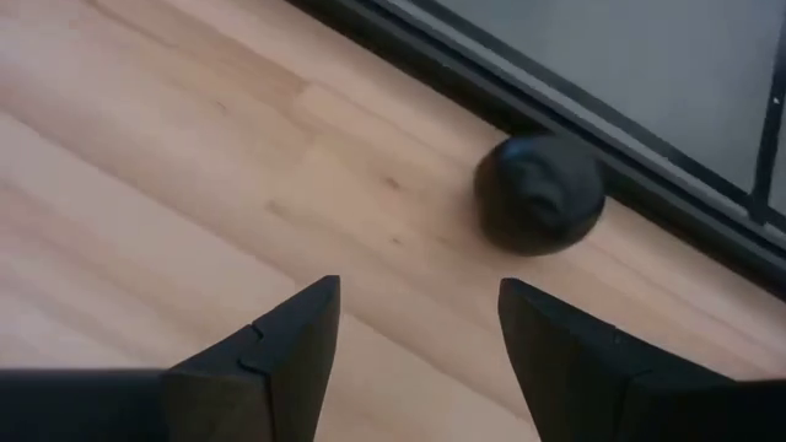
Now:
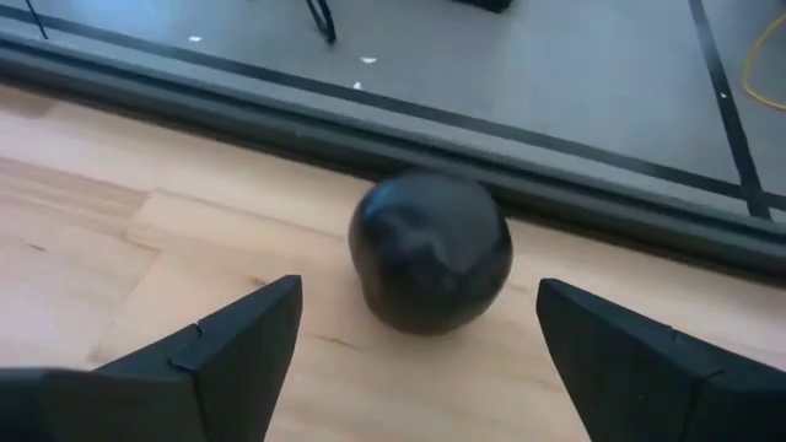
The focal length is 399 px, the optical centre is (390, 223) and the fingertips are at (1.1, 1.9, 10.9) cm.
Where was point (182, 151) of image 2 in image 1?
[334, 49]
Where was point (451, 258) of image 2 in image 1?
[564, 209]
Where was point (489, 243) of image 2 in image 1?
[588, 206]
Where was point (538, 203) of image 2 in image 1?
[627, 184]
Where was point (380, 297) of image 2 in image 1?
[496, 221]
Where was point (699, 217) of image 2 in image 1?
[727, 220]
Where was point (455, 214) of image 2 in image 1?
[574, 178]
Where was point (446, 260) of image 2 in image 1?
[561, 210]
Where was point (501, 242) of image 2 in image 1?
[596, 208]
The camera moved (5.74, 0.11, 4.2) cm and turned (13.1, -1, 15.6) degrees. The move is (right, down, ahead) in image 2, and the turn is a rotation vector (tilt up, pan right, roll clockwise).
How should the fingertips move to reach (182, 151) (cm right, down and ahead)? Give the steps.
Match in image 1: (334, 49)
Lens distortion: small
Corrected for the turn = (334, 49) rotated by (-13.1, 1, -15.6) degrees = (314, 167)
Parallax in x = 314 − 182 = 132 px
Pixels from centre = 314 − 390 = -76 px
Depth = (focal length × move right − pixels from centre × move ahead) / parallax = (399 × 5.74 − (-76) × 4.2) / 132 = (2290.26 − (-319.2)) / 132 = 2609.46 / 132 = 19.8 cm
Right of the camera = (x − centre x) × depth / focal length = (182 − 390) × 19.8 / 399 = -10.3 cm
Down from the camera = (y − centre y) × depth / focal length = (151 − 223) × 19.8 / 399 = -3.6 cm
From the fingertips = (right, down, depth) − fingertips = (-10.3, -3.6, 19.8) − (1.1, 1.9, 10.9) = (-11.4, -5.5, 8.9) cm
Between the fingers? no
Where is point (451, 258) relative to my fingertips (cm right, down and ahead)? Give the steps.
Match in image 1: (564, 209)
Lens distortion: small
Corrected for the turn = (564, 209) rotated by (-13.1, 1, -15.6) degrees = (575, 252)
Parallax in x = 575 − 451 = 124 px
Pixels from centre = 575 − 390 = 185 px
Depth = (focal length × move right − pixels from centre × move ahead) / parallax = (399 × 5.74 − 185 × 4.2) / 124 = (2290.26 − 777) / 124 = 1513.26 / 124 = 12.2 cm
Right of the camera = (x − centre x) × depth / focal length = (451 − 390) × 12.2 / 399 = 1.9 cm
Down from the camera = (y − centre y) × depth / focal length = (258 − 223) × 12.2 / 399 = 1.1 cm
From the fingertips = (right, down, depth) − fingertips = (1.9, 1.1, 12.2) − (1.1, 1.9, 10.9) = (0.8, -0.8, 1.3) cm
Between the fingers? maybe
